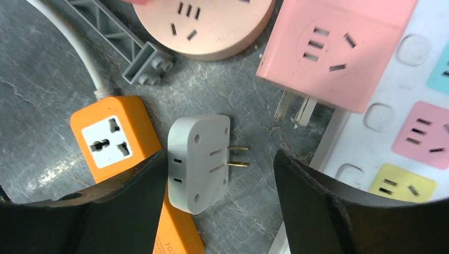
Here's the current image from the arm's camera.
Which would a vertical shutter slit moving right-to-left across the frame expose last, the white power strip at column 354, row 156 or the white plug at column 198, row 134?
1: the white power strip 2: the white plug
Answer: 2
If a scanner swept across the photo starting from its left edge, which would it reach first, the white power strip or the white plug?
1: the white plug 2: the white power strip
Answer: 1
